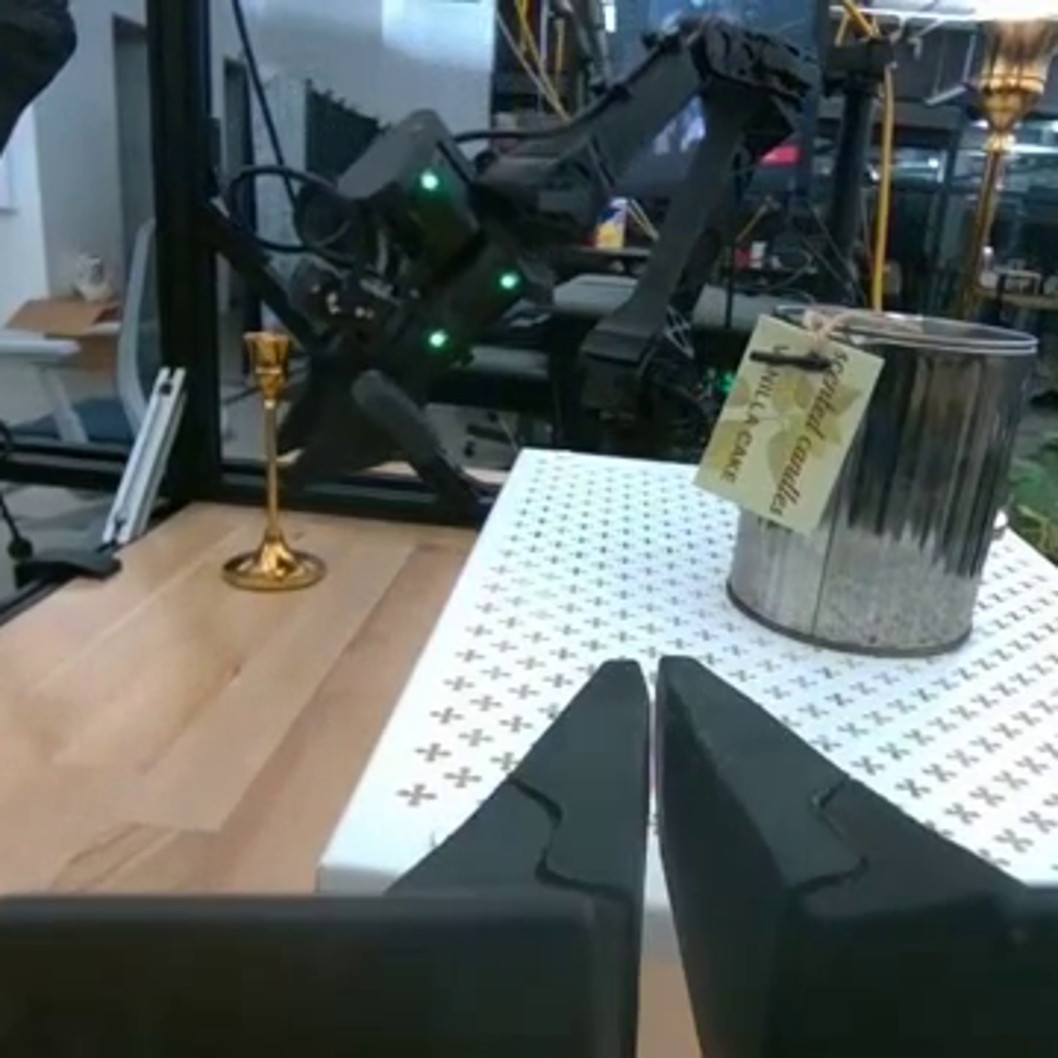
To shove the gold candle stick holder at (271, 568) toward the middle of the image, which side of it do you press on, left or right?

left

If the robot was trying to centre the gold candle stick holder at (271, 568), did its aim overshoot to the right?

yes

